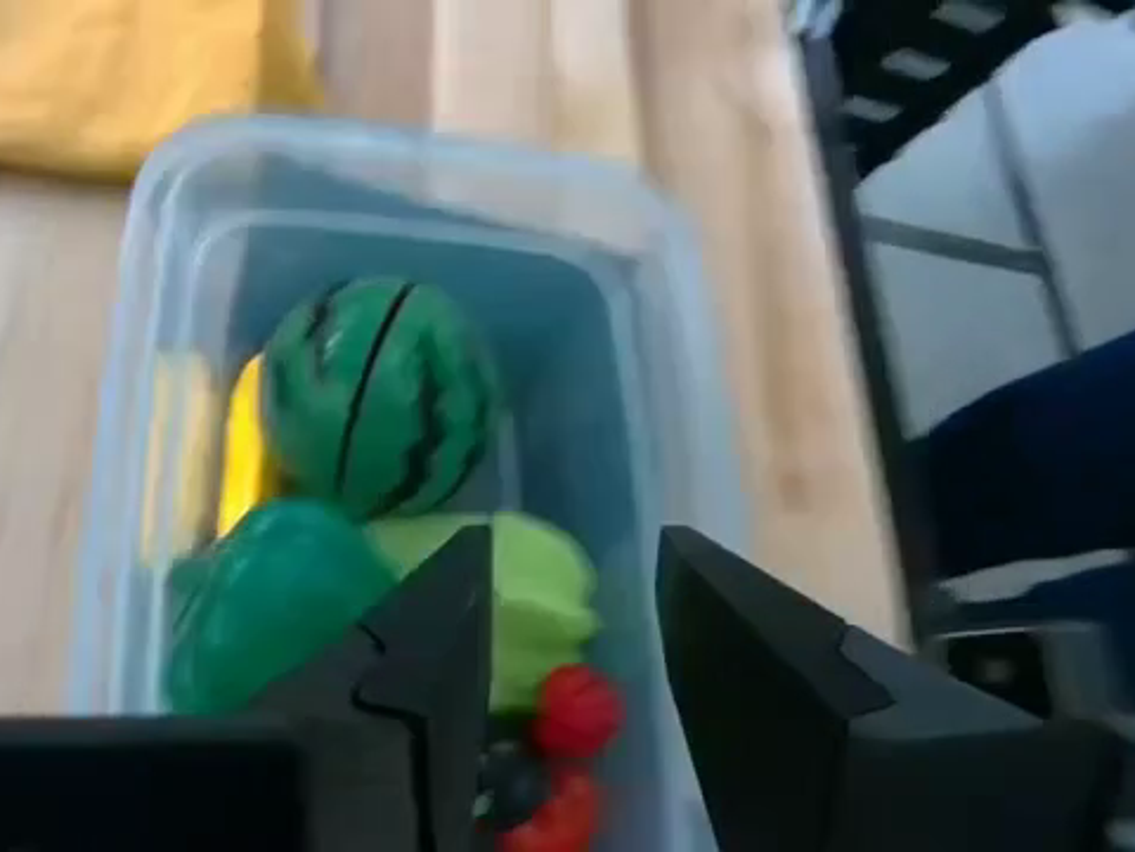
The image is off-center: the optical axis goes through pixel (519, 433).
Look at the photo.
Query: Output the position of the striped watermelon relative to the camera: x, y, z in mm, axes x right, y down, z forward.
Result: (-31, -7, 174)
